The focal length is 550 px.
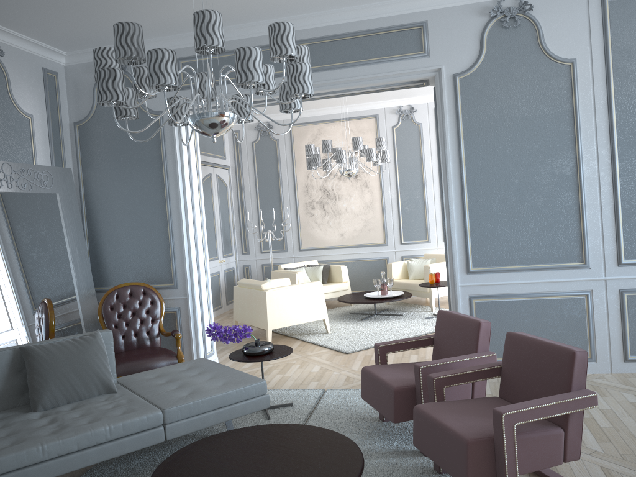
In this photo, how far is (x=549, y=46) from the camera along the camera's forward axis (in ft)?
12.5

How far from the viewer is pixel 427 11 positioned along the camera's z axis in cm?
397

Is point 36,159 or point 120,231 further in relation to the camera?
point 120,231

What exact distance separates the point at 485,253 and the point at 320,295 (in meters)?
2.18

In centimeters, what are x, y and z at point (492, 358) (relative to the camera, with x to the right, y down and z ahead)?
(91, 67, 285)

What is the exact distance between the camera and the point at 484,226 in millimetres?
3953

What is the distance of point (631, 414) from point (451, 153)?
1.99 metres

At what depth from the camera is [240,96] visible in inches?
116

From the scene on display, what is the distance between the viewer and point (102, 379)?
297 cm

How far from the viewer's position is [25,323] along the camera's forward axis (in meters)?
3.77

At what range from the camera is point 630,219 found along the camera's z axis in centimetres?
374

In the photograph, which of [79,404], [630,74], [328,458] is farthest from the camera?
[630,74]

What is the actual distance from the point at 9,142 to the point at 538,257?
12.7 ft

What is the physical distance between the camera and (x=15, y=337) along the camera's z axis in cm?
367

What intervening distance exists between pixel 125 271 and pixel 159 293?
36 cm

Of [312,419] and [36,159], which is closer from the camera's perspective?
[312,419]

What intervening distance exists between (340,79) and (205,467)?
286 cm

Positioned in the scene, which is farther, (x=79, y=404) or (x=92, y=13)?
(x=92, y=13)

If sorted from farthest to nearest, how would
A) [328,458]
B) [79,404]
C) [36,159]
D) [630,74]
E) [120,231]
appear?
[120,231], [36,159], [630,74], [79,404], [328,458]

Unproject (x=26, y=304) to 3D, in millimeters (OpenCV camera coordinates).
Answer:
(-2020, 525, 3814)

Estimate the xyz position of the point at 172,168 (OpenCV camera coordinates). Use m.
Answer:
(-1.18, -0.49, 4.46)

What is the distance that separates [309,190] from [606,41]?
4763 mm

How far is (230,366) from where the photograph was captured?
4780 mm
